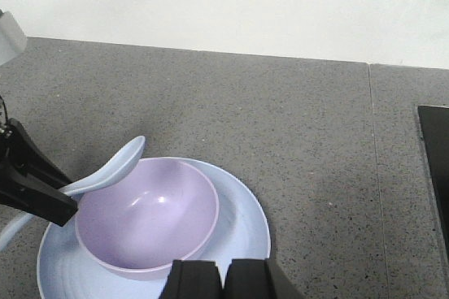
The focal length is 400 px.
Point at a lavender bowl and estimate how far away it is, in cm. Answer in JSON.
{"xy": [154, 218], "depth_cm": 42.7}
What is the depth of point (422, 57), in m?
0.61
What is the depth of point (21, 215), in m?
0.35
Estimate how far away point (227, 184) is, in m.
0.44
